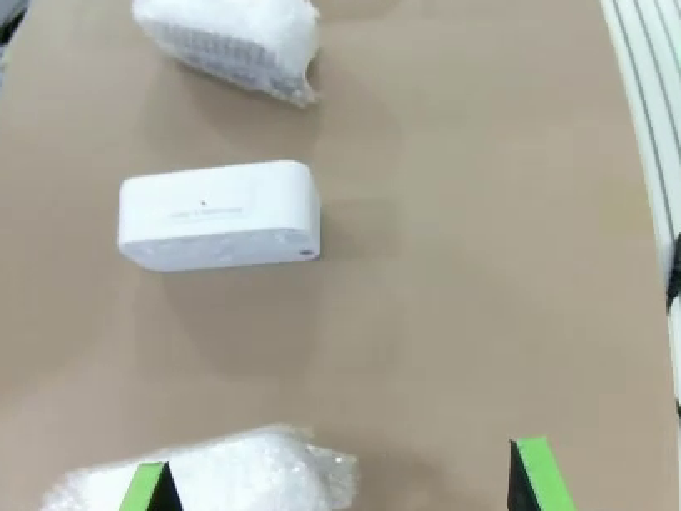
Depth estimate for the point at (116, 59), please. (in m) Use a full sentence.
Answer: Along the camera's viewing axis, the point at (116, 59) is 0.535 m out.
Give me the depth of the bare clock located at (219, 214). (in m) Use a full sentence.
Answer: The distance between the camera and the bare clock located at (219, 214) comes out to 0.382 m.
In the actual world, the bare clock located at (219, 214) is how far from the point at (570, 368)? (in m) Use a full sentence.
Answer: The bare clock located at (219, 214) and the point at (570, 368) are 0.256 m apart.
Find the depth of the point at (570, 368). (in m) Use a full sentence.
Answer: The point at (570, 368) is at a depth of 0.391 m.
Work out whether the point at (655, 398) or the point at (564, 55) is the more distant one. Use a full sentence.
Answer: Between the point at (655, 398) and the point at (564, 55), the greater distance from the camera belongs to the point at (564, 55).
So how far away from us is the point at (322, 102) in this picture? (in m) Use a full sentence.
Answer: In this image, the depth of the point at (322, 102) is roughly 0.486 m.
